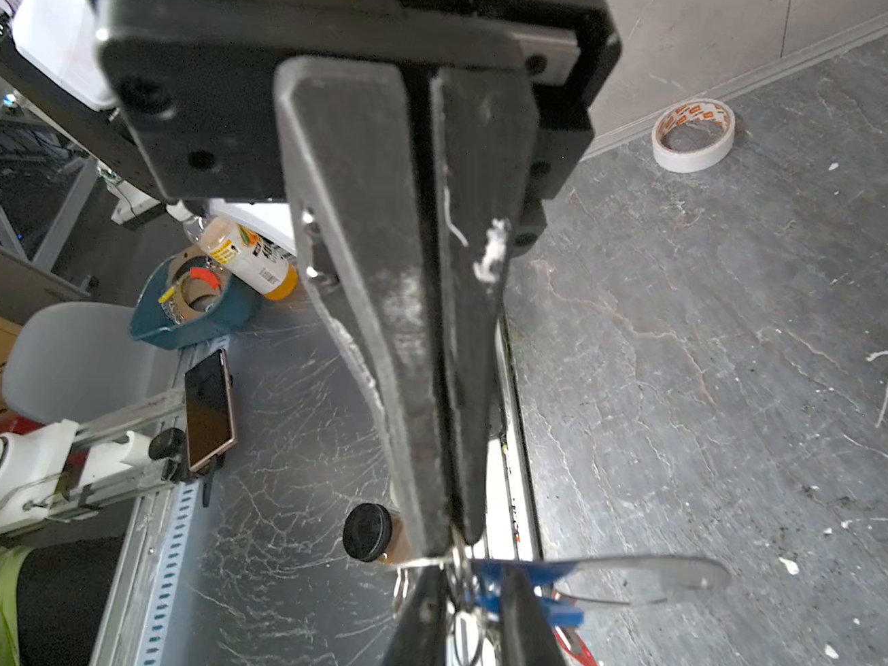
Before grasping the blue key at (536, 571), should you move the gripper right?
A) No
B) Yes
Answer:
B) Yes
